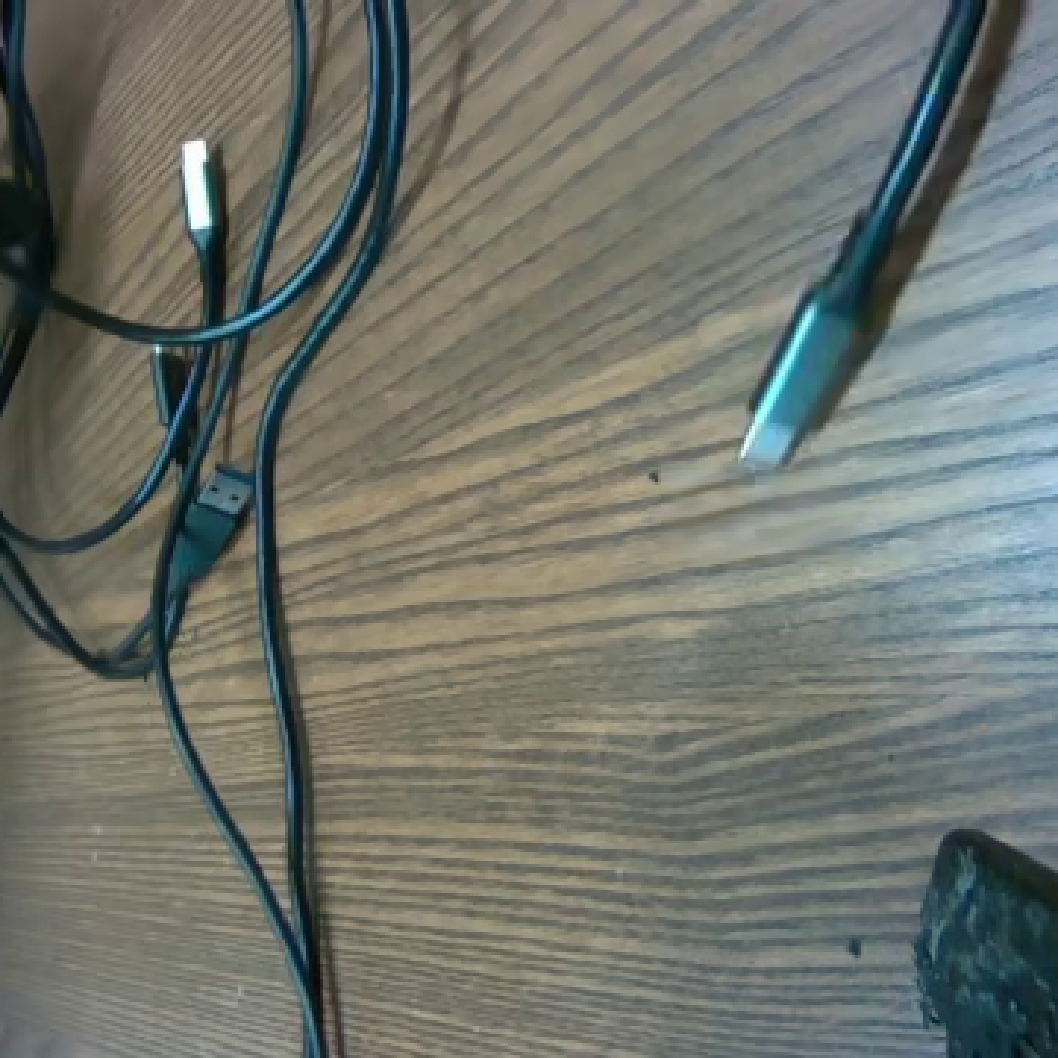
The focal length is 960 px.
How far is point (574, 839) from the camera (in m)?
0.197
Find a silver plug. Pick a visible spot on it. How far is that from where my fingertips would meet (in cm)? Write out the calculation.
Where the fingertips would meet: at (463, 874), depth: about 9.5 cm
Silver plug: at (803, 377), depth: about 15.9 cm
Ahead = object depth - fingertip depth = 15.9 - 9.5 = 6.4 cm
Right of the fingertips: about 5.7 cm
Down from the fingertips: about -5.9 cm
Straight-line distance = sqrt(ahead^2 + right^2 + down^2) = sqrt(6.4^2 + 5.7^2 + (-5.9)^2) = 10.4 cm
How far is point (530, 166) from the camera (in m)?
0.206
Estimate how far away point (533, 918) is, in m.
0.205
